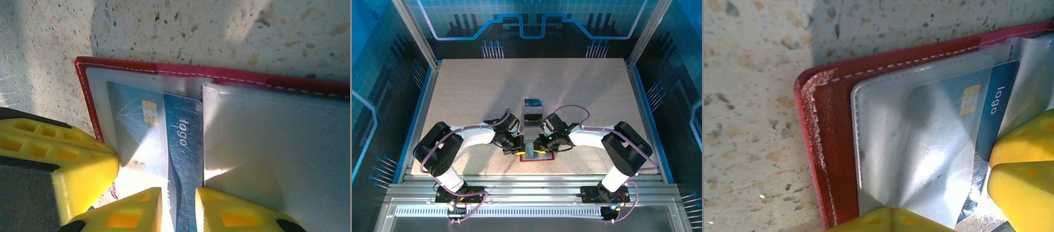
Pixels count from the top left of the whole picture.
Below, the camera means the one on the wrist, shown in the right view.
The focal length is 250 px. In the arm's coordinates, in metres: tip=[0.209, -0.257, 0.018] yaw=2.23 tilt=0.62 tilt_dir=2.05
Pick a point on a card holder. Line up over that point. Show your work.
Card holder: at (833, 118)
Where the gripper would land: (879, 207)
Error right in the picture ≈ -0.015 m
Error up in the picture ≈ 0.048 m
Picture right, in the arm's axes = (cos(yaw), sin(yaw)) = (cos(2.23), sin(2.23)) = (-0.612, 0.790)
Picture up, in the arm's axes = (-sin(yaw), cos(yaw)) = (-0.790, -0.612)
Move = error right × picture right + error up × picture up = -0.015 × (-0.612, 0.790) + 0.048 × (-0.790, -0.612) = (-0.029, -0.041) m
New position = tip + move = (0.209, -0.257) + (-0.029, -0.041) = (0.180, -0.298) m
Distance to move = √((-0.029)² + (-0.041)²) = 0.050 m
Already lined up (within 0.02 m)? 0.050 ≥ 0.02, so no
